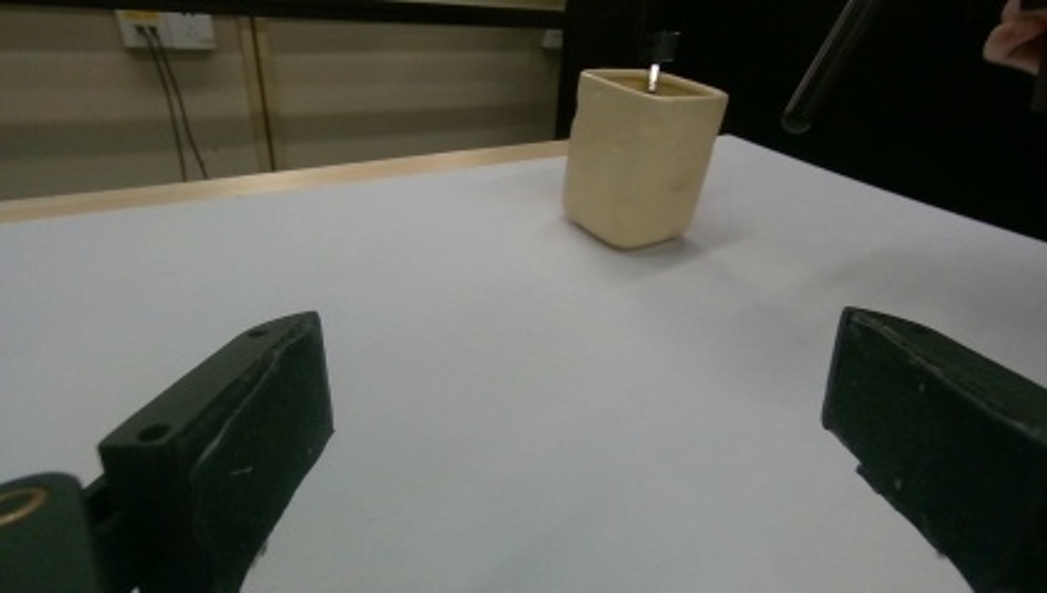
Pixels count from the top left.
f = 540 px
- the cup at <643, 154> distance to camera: 34.1 cm
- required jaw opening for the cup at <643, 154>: 9.7 cm
